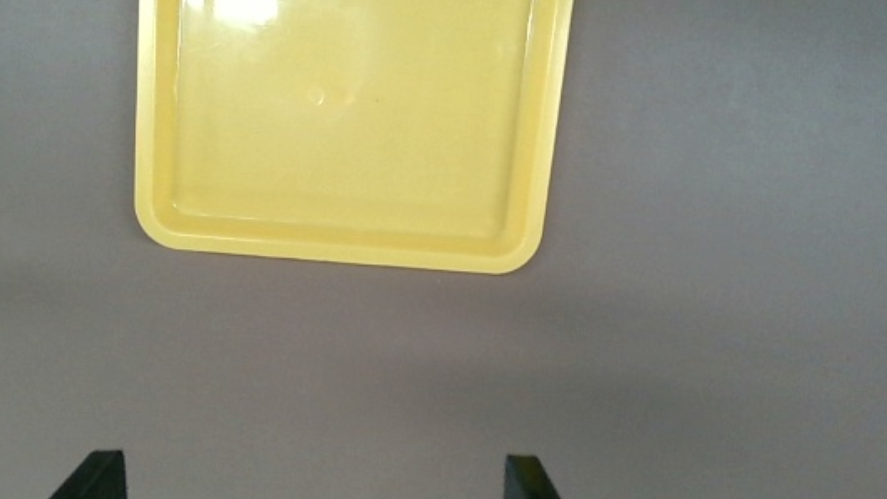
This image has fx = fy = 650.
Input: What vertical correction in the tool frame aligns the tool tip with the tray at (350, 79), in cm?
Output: 14.3 centimeters up
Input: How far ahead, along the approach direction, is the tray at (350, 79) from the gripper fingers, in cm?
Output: 39.0 centimeters
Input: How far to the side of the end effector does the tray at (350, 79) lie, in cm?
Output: 0.3 centimeters right
